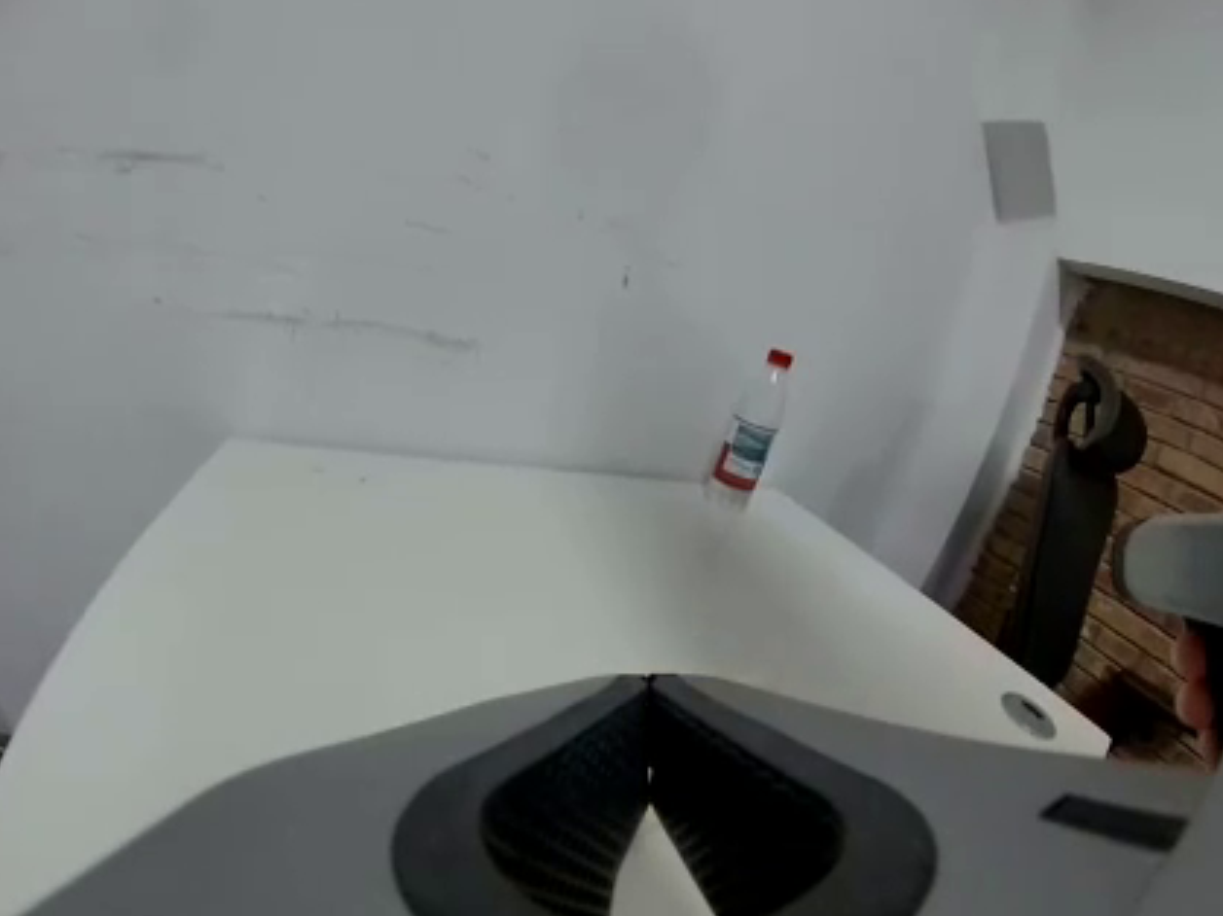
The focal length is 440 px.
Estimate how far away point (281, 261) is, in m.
0.366
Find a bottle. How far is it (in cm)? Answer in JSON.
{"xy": [739, 468], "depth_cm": 59.7}
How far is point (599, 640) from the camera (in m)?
0.323
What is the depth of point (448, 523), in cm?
40.2
